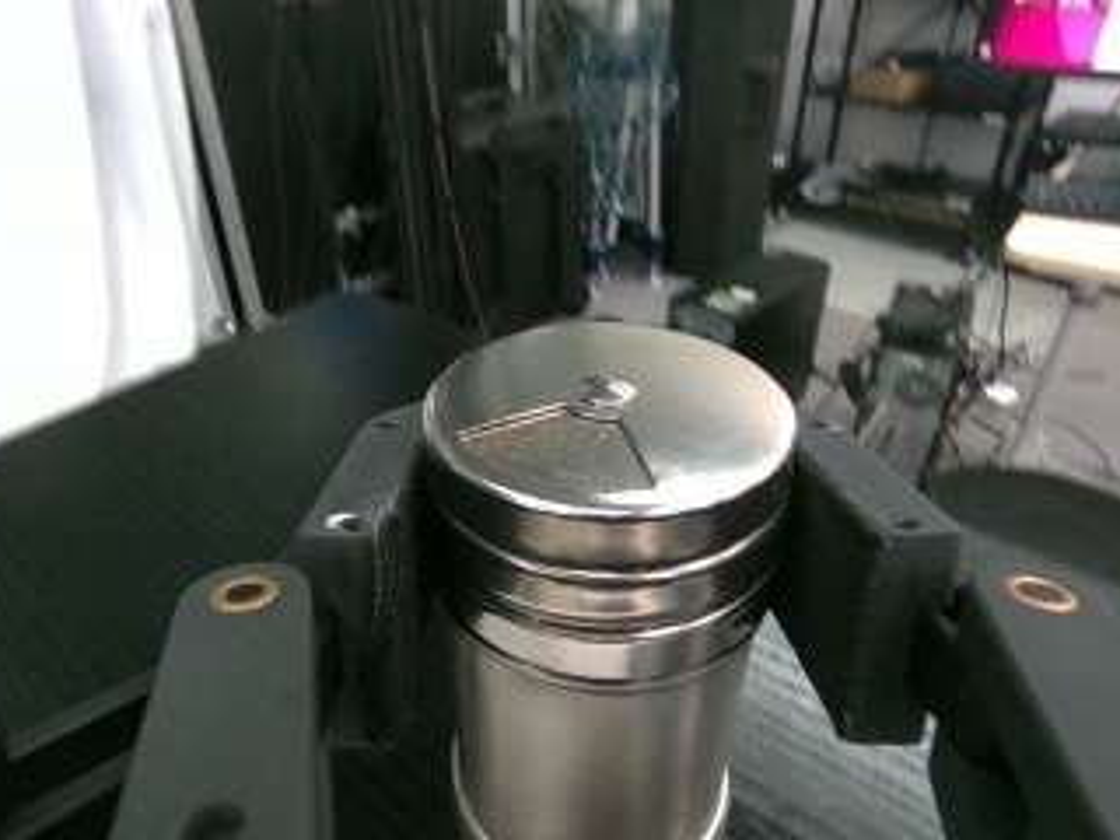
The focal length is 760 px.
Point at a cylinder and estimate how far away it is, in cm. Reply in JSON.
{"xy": [565, 638], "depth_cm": 6.9}
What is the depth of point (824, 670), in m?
0.078
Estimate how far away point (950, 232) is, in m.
2.493
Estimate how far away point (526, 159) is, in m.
1.880
